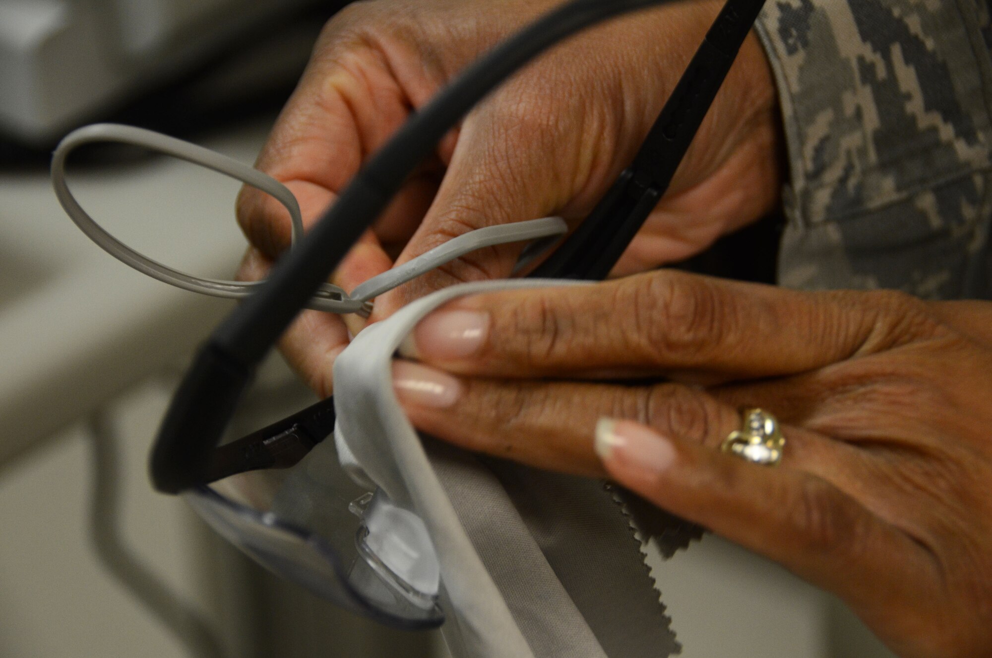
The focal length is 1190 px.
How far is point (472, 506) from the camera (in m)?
0.194
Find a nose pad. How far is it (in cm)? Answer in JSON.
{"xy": [398, 548], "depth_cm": 19.9}
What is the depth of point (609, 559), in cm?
21.2
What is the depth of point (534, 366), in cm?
19.0
